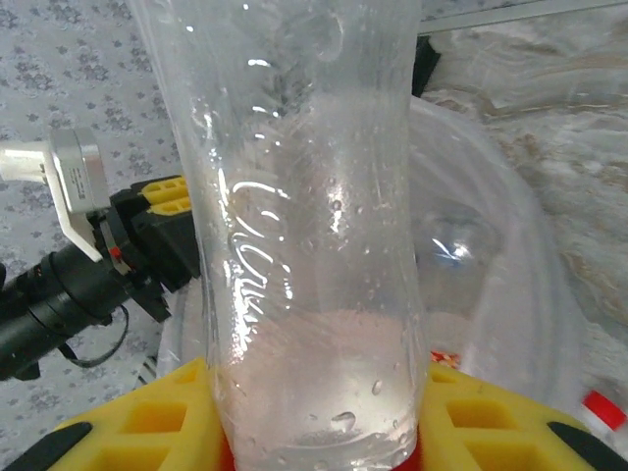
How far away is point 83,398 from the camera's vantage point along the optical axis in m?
0.737

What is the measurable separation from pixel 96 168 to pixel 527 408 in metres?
0.244

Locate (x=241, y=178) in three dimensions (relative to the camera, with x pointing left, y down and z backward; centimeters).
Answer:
(1.3, -1.1, -7.0)

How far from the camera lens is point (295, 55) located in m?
0.069

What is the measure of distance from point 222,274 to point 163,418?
1.06 inches

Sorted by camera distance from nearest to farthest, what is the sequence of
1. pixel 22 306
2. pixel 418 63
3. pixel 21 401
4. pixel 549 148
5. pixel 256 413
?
pixel 256 413 < pixel 22 306 < pixel 549 148 < pixel 418 63 < pixel 21 401

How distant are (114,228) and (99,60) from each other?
52.8 centimetres

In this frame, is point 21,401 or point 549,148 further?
point 21,401

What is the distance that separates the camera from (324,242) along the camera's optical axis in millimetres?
71

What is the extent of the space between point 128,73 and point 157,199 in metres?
0.510

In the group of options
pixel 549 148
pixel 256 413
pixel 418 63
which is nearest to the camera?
pixel 256 413

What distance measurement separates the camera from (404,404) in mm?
64

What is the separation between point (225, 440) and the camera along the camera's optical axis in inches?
2.47

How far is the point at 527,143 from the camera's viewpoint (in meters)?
0.442

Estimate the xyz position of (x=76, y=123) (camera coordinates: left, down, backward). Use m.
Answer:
(0.397, -0.187, -0.630)

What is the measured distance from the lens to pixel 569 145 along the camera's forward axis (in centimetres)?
41.4

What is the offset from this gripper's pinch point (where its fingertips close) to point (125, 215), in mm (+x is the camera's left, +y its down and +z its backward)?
(137, -50, -179)

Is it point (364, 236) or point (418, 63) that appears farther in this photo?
point (418, 63)

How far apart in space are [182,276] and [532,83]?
1.492 ft

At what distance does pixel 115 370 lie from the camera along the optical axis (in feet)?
2.526

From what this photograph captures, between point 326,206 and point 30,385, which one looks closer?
point 326,206

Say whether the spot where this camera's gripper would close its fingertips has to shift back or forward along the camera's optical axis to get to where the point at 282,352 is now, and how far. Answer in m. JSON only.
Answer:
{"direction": "back", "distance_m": 0.028}

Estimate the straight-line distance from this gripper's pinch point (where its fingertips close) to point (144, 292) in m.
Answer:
0.197

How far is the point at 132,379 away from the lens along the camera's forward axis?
2.631 ft

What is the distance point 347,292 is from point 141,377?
2.855ft

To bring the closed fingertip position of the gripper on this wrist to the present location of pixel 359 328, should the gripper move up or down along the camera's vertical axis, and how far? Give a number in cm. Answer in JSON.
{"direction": "up", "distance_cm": 1.9}

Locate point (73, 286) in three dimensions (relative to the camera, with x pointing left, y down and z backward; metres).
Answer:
(0.161, 0.033, -0.252)
